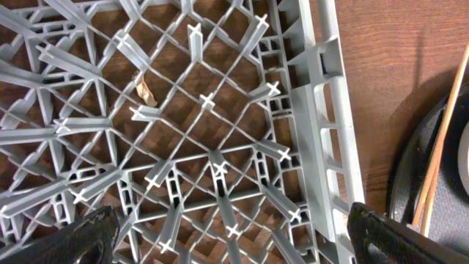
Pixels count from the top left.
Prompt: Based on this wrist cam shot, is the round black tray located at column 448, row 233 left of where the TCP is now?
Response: No

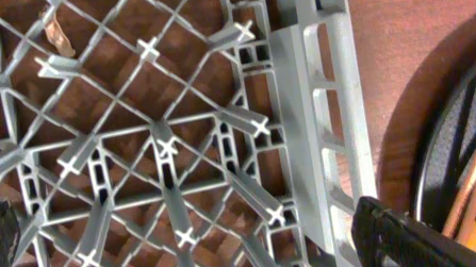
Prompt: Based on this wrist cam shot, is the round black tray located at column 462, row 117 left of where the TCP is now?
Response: No

